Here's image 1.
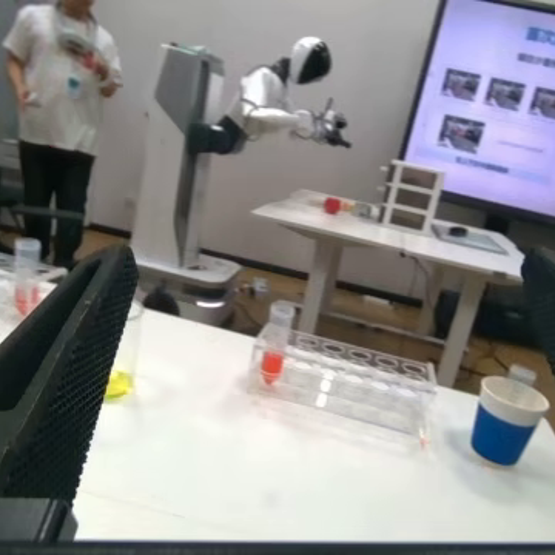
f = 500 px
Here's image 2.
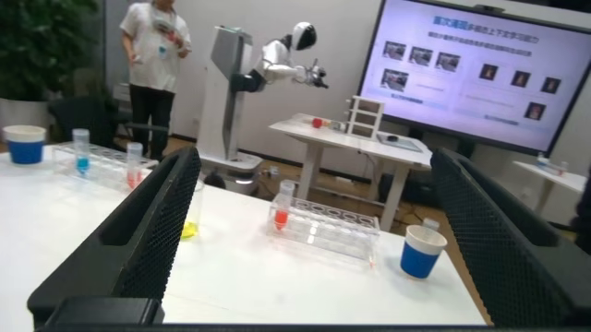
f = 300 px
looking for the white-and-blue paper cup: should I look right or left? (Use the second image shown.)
Right
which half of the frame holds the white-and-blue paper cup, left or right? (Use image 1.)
Right
